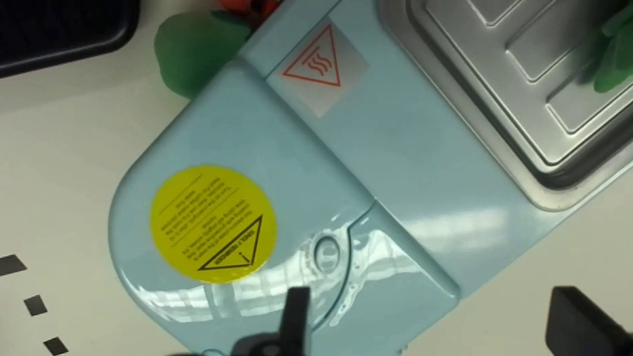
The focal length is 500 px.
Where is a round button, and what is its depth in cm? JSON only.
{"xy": [327, 254], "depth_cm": 26.5}
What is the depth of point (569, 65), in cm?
24.5
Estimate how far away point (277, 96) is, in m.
0.237
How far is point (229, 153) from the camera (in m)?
0.243
